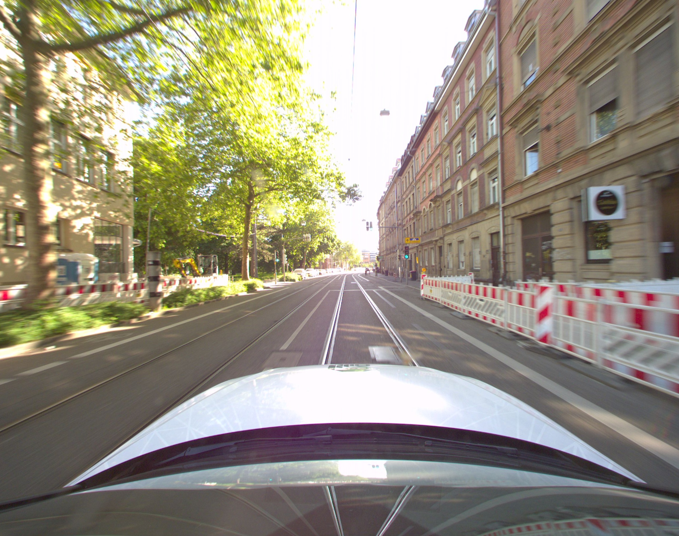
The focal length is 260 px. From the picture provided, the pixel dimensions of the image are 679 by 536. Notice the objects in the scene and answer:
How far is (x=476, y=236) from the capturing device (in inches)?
603

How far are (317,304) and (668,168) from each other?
10903mm

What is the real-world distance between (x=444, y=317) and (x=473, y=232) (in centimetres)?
978

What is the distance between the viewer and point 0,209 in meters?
10.2

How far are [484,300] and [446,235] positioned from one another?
14.2 metres

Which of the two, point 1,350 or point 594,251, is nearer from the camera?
point 1,350

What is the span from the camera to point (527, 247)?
11416 millimetres

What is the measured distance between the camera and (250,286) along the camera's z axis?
18598mm

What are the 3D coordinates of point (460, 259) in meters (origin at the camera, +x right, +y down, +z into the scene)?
(8.44, -0.58, 17.77)

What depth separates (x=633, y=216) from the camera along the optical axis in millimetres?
6680

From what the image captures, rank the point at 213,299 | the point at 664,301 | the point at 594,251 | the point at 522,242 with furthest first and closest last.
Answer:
1. the point at 213,299
2. the point at 522,242
3. the point at 594,251
4. the point at 664,301

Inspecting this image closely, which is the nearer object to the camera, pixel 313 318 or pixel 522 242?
pixel 313 318

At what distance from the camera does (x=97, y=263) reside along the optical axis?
13049 millimetres

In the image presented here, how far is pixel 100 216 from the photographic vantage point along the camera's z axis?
50.4 feet

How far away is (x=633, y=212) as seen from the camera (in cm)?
668

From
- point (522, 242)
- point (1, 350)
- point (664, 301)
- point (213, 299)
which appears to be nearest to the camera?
point (664, 301)

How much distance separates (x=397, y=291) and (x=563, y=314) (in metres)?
12.1

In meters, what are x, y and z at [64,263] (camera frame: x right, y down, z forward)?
(-12.38, -0.18, 11.94)

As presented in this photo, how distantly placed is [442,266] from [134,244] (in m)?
23.7

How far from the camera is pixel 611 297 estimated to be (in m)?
4.55

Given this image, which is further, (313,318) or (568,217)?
(568,217)

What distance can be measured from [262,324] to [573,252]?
1047cm

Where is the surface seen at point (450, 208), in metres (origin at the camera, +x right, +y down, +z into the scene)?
(8.33, -4.36, 19.02)
